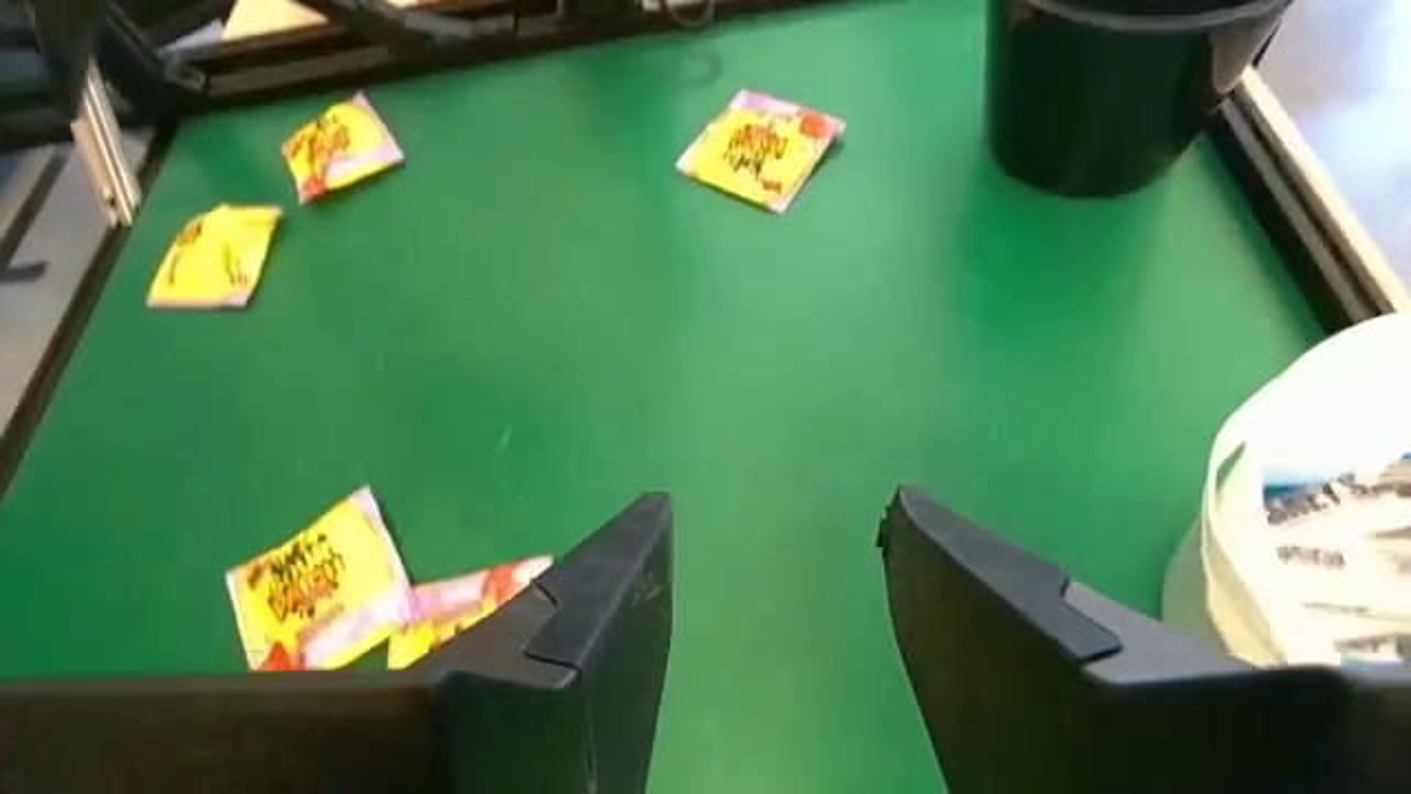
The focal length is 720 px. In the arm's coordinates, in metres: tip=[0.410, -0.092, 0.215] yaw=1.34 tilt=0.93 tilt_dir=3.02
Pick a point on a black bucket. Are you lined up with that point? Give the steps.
Black bucket: pixel (1110, 69)
Where the gripper would land if lowered straight down: (820, 724)
Gap right in the picture ≈ 0.150 m
Gap up in the picture ≈ 0.253 m
Picture right, in the arm's axes = (cos(yaw), sin(yaw)) = (cos(1.34), sin(1.34)) = (0.229, 0.973)
Picture up, in the arm's axes = (-sin(yaw), cos(yaw)) = (-0.973, 0.229)
Move = gap right × picture right + gap up × picture up = 0.150 × (0.229, 0.973) + 0.253 × (-0.973, 0.229) = (-0.212, 0.204) m
Goal = tip + move = (0.410, -0.092) + (-0.212, 0.204) = (0.198, 0.112) m
Distance to move = √((-0.212)² + 0.204²) = 0.294 m
Lined up (within 0.02 m)? 0.294 ≥ 0.02, so no
